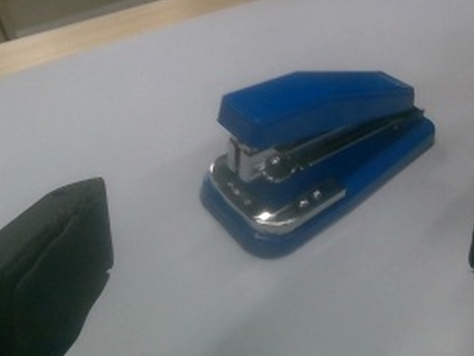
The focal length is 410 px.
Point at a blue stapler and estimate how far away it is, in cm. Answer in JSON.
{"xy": [329, 127], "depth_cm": 17.8}
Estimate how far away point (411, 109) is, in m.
0.22
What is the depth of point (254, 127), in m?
0.15
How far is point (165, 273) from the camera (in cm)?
16.9
